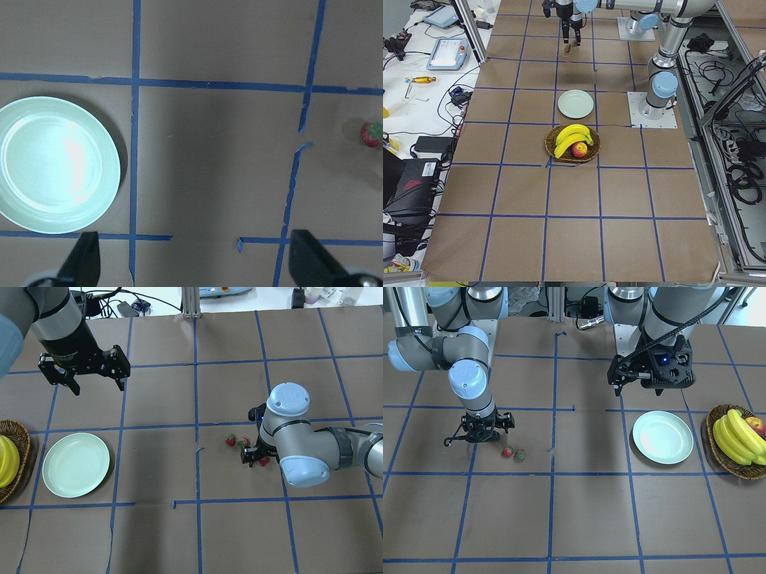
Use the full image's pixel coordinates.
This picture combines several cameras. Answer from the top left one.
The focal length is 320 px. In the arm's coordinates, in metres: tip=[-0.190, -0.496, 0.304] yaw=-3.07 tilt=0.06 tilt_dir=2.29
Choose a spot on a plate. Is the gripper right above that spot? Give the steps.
Plate: at (49, 163)
Spot straight below the gripper: (175, 134)
Gap right in the picture ≈ -0.179 m
Gap up in the picture ≈ -0.037 m
Picture right, in the arm's axes = (cos(yaw), sin(yaw)) = (cos(-3.07), sin(-3.07)) = (-0.997, -0.072)
Picture up, in the arm's axes = (-sin(yaw), cos(yaw)) = (0.072, -0.997)
Move = gap right × picture right + gap up × picture up = -0.179 × (-0.997, -0.072) + (-0.037) × (0.072, -0.997) = (0.176, 0.050) m
Goal = tip + move = (-0.190, -0.496) + (0.176, 0.050) = (-0.014, -0.446) m
Length of the move = √(0.176² + 0.050²) = 0.183 m
Lined up (within 0.02 m)? 0.183 ≥ 0.02, so no
